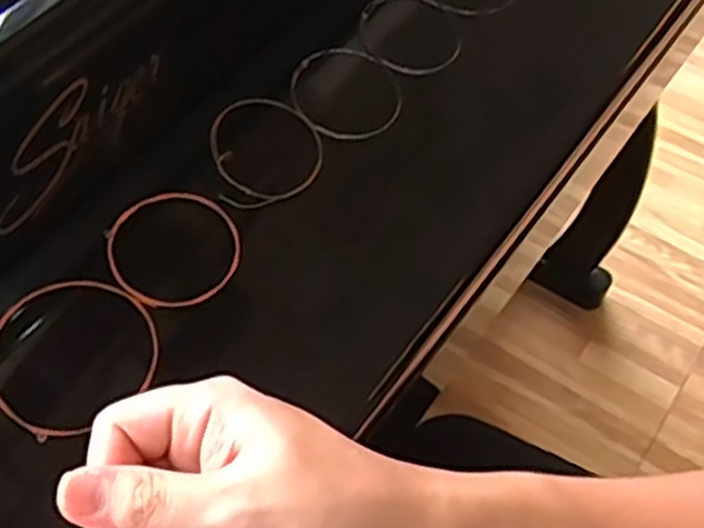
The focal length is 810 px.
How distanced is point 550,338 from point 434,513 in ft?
3.552

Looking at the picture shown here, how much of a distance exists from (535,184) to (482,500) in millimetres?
292

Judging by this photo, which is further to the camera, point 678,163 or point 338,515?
point 678,163

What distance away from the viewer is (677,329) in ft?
4.379

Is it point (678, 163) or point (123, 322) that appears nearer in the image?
point (123, 322)

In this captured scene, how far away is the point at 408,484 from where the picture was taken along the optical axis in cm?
27.1

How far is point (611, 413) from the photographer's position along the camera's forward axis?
4.086 ft

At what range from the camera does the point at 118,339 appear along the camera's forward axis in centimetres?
92.8

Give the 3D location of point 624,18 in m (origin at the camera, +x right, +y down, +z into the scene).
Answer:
(0.353, -0.320, 1.089)

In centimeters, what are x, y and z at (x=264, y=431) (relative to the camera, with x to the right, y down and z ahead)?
(-2.9, 5.4, 26.2)

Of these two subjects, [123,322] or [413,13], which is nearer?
[413,13]

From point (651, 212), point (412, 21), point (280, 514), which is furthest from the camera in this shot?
point (651, 212)

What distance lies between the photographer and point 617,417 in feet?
4.071

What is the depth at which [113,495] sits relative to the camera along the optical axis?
0.813 feet

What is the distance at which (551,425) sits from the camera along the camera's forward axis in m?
1.232

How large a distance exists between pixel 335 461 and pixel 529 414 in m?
1.028

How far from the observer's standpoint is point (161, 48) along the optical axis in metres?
0.595

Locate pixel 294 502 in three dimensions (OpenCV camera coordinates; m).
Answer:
(-0.018, 0.074, 0.251)

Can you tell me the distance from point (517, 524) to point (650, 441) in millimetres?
1029

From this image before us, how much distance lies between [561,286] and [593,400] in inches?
7.58

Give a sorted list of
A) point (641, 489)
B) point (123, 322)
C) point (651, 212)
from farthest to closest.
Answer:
point (651, 212) > point (123, 322) > point (641, 489)

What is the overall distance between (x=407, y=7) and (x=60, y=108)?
0.835 ft

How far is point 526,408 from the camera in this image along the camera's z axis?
1245mm
